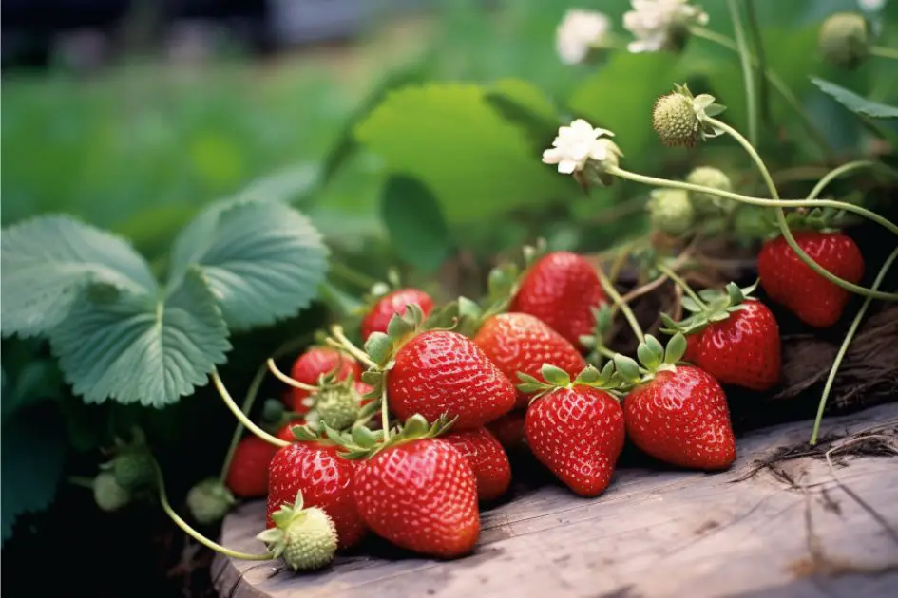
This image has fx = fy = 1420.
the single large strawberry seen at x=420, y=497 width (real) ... 0.033 meters.
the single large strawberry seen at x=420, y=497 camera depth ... 0.405 meters.
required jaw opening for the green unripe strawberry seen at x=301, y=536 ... 0.019 meters.
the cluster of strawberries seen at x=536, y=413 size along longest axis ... 0.205 meters.
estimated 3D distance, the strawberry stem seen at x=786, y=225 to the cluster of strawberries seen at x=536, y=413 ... 0.097 meters.
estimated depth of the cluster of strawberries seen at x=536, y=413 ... 0.436 meters.
